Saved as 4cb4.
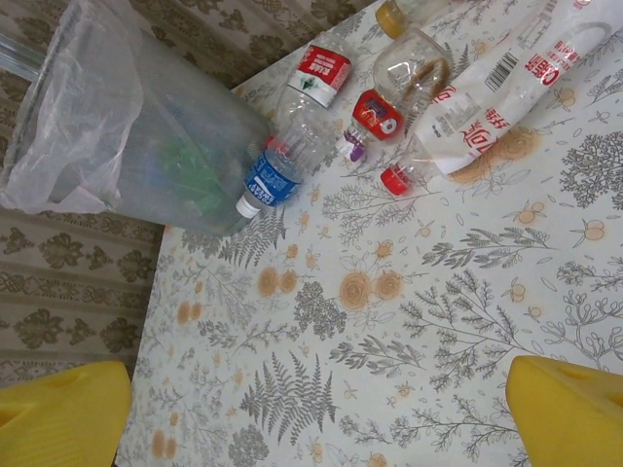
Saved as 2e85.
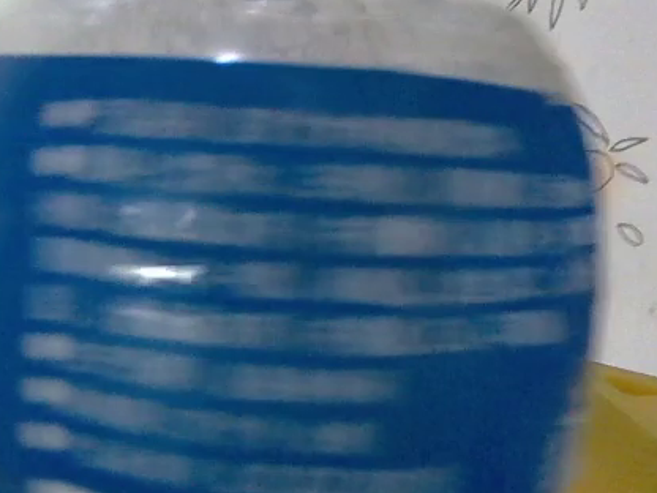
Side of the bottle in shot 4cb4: right.
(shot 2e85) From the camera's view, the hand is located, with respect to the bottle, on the right.
